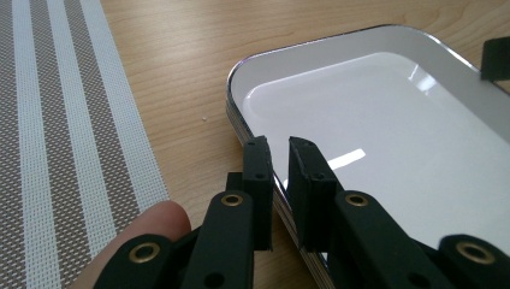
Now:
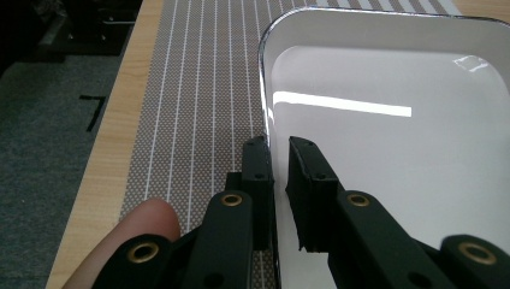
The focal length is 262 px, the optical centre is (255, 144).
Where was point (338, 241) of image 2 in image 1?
on the gripper
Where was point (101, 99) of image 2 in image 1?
out of view
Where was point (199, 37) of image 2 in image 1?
out of view
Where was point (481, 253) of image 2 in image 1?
on the gripper
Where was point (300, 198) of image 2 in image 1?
on the gripper
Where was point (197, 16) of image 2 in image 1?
out of view
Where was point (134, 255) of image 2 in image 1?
on the gripper
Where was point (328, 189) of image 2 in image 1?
on the gripper
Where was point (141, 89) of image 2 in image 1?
out of view
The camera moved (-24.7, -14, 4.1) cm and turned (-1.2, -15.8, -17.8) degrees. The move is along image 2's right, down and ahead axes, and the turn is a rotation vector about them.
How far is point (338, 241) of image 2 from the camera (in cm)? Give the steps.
In image 1: it moves with the camera, so can't triangulate
Depth by eye ≈ 7.1 cm
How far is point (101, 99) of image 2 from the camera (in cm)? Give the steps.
In image 1: out of view, so can't triangulate
Depth by eye ≈ 100.4 cm
